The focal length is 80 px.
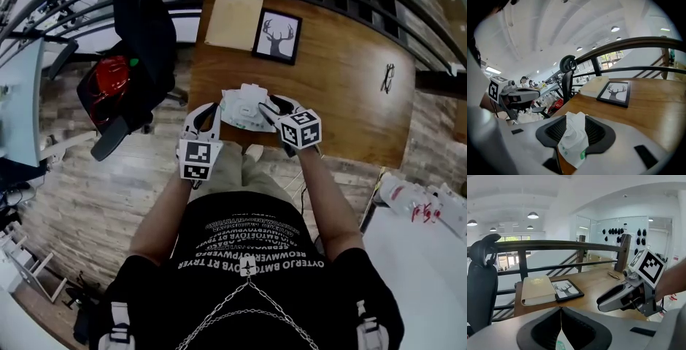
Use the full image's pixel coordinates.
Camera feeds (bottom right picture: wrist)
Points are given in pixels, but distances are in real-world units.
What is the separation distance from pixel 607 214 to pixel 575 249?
12.142 feet

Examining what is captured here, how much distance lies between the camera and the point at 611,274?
75.0 centimetres

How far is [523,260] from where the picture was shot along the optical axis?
49.4 cm

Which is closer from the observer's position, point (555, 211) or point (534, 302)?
point (534, 302)

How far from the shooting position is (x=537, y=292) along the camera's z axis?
1.028 ft

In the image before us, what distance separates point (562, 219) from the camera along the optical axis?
341.3 centimetres

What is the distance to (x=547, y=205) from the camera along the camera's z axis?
396.1 cm

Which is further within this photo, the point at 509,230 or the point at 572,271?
the point at 509,230

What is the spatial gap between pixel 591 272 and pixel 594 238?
12.305 feet

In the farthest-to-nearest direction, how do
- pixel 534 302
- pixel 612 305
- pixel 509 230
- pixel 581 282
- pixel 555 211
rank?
pixel 509 230, pixel 555 211, pixel 581 282, pixel 534 302, pixel 612 305

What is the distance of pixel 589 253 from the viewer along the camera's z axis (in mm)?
4388

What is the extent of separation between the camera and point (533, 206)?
3.671m

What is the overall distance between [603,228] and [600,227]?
227 millimetres

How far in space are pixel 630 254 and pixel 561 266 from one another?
3201mm

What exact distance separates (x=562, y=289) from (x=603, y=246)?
0.752 metres

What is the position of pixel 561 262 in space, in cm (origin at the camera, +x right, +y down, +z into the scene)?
(-43.7, -1.9, 232.0)

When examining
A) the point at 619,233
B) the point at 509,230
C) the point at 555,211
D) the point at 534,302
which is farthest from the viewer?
the point at 509,230

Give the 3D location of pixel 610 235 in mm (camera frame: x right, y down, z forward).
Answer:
(1587, -1244, 3563)

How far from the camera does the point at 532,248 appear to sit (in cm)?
51.0

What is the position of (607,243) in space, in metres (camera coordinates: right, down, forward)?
(1.483, -0.918, 3.744)

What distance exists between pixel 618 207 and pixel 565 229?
2451mm

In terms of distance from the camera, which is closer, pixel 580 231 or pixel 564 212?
pixel 564 212

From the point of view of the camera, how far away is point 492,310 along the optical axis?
0.140 meters
